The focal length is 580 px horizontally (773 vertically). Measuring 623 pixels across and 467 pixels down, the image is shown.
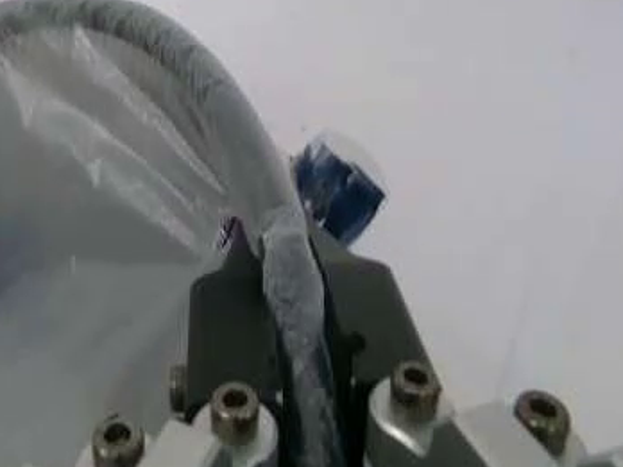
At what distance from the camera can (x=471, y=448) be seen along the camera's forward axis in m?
0.076

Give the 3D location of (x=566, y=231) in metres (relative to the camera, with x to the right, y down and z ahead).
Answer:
(0.152, -0.001, 0.381)

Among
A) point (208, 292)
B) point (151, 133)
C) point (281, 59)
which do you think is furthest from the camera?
point (281, 59)

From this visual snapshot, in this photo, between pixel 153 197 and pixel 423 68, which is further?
pixel 423 68

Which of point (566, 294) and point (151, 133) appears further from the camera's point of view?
point (566, 294)

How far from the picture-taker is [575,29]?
13.92 inches

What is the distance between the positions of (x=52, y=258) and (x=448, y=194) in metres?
0.253

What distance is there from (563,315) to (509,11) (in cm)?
14.8

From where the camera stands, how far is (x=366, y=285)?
10.9cm

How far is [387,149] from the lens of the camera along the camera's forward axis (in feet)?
1.170

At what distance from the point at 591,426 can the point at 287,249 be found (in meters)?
0.370

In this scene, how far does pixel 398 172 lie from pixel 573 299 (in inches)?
5.10

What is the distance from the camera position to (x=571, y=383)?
1.331ft

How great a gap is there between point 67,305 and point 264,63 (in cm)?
19.1

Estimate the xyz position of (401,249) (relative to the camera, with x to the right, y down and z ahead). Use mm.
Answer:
(54, 7, 372)

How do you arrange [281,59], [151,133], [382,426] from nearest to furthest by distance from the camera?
[382,426] < [151,133] < [281,59]

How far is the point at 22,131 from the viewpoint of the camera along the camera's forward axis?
0.531 feet

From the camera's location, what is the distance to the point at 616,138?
1.217 ft

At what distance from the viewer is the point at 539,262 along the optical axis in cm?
38.4

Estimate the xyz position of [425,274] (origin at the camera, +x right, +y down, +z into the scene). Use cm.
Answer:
(6.9, 1.9, 37.7)

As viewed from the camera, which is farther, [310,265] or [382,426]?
[310,265]

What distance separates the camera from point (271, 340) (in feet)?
0.325
